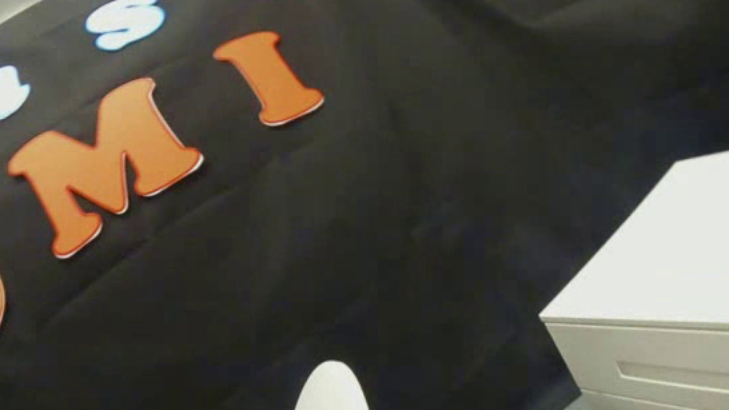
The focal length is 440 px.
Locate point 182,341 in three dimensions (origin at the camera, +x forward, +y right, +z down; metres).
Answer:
(0.890, -0.423, 0.324)

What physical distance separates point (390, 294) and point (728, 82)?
3.617ft

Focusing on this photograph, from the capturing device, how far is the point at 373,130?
3.797 ft

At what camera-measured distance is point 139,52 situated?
1008 millimetres

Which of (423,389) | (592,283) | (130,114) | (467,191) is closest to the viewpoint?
(592,283)

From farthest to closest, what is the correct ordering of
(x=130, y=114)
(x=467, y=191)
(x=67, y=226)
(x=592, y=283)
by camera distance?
(x=467, y=191), (x=130, y=114), (x=67, y=226), (x=592, y=283)

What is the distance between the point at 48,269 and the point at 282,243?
57.4cm

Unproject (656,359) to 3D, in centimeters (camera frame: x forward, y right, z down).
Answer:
(37.3, 32.1, 17.3)

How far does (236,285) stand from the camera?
0.955 meters

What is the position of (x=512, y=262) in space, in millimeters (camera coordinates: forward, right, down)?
(1206, 425, 178)

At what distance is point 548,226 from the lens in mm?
1248

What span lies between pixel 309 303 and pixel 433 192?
465 mm

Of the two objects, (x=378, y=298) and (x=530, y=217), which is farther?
(x=530, y=217)

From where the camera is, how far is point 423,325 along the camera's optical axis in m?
1.094

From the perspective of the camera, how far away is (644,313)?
14.73 inches

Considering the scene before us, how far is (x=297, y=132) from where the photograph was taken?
108.8cm

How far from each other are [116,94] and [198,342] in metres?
0.746

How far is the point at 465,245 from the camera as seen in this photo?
117.0cm

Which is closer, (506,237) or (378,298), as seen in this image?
(378,298)

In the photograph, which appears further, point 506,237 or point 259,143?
point 506,237

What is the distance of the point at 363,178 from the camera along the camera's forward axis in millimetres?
1114

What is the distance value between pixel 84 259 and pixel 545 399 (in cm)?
140.7

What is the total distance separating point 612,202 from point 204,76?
1185 millimetres
